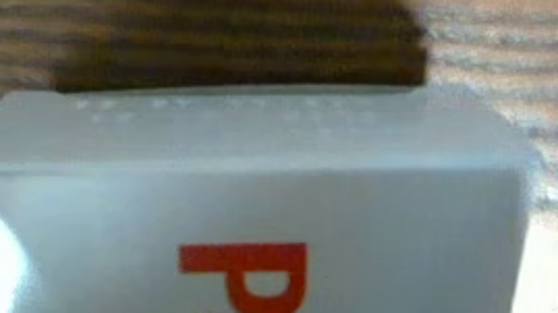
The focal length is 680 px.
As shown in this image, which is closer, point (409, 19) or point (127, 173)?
point (127, 173)

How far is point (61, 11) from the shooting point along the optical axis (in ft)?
0.247

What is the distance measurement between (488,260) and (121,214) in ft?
0.108

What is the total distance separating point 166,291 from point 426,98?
35mm

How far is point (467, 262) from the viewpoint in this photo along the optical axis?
2.44 inches

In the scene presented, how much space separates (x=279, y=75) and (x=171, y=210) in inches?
1.13

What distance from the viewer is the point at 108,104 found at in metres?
0.072

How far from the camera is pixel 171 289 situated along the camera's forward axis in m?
0.060

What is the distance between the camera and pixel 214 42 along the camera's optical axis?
0.078 meters

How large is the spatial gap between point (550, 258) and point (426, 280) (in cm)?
3.9

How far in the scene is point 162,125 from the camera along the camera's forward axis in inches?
2.59

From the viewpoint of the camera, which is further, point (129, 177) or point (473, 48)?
point (473, 48)

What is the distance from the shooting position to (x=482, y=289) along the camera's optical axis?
0.063 meters

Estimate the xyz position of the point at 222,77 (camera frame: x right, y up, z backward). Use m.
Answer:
(-0.007, 0.009, -0.080)

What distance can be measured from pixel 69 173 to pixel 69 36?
0.026 metres

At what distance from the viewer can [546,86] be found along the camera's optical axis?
8.5 centimetres

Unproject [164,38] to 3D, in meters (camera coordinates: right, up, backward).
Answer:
(-0.013, 0.014, -0.078)

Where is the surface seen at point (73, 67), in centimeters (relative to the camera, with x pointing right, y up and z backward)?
(-2.4, 1.1, -7.8)

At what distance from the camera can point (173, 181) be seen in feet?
0.187

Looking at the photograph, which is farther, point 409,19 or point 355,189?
point 409,19

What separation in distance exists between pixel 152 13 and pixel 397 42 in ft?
0.095
